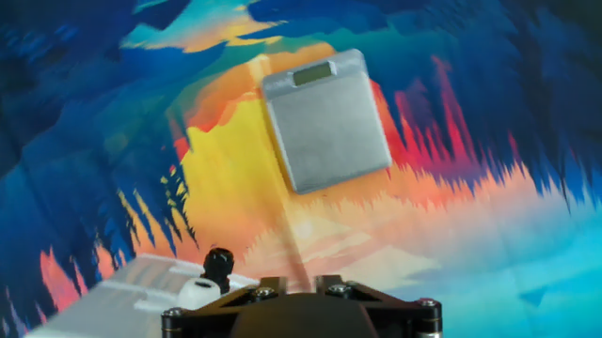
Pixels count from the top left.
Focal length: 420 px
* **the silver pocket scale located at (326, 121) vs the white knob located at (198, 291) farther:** the silver pocket scale
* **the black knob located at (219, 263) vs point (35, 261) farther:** point (35, 261)
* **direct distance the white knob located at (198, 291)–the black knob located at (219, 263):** 0.090 m
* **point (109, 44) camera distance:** 0.440 m
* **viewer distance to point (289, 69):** 0.439 m
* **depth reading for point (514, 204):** 0.477 m
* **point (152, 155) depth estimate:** 0.447 m
